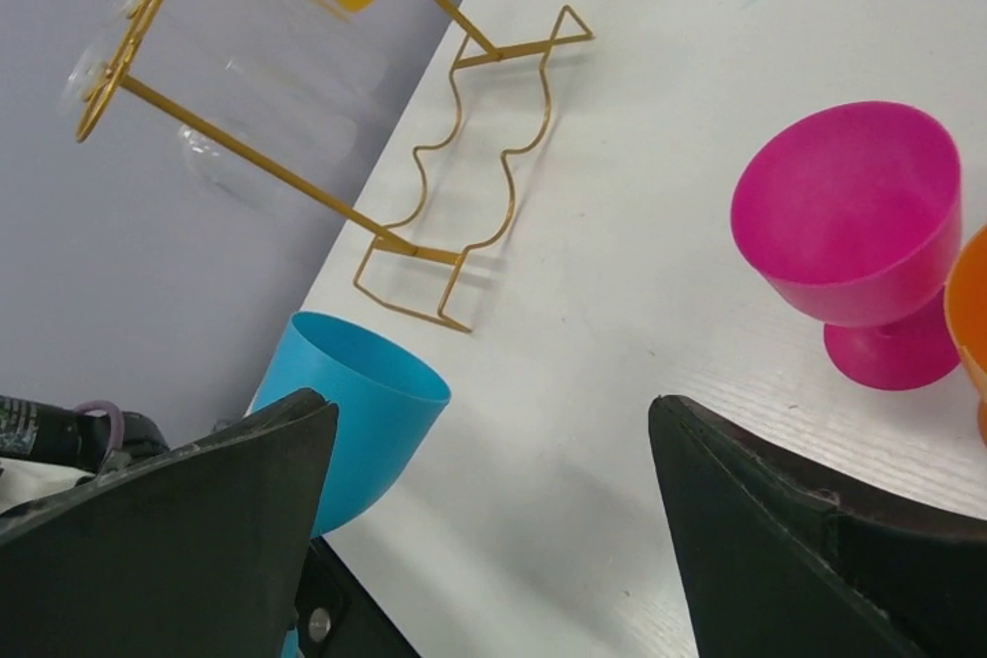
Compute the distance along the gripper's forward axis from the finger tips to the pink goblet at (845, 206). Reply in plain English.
Counting only the direction the gripper points, the pink goblet at (845, 206) is ahead of the jaw tips by 14.5 cm.
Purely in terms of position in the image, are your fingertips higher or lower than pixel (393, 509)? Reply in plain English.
The fingertips are higher in the image.
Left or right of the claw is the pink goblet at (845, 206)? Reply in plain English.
For alignment with the pink goblet at (845, 206), the direction of travel is right.
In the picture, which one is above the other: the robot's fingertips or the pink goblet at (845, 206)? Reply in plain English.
In the picture, the pink goblet at (845, 206) is above the robot's fingertips.
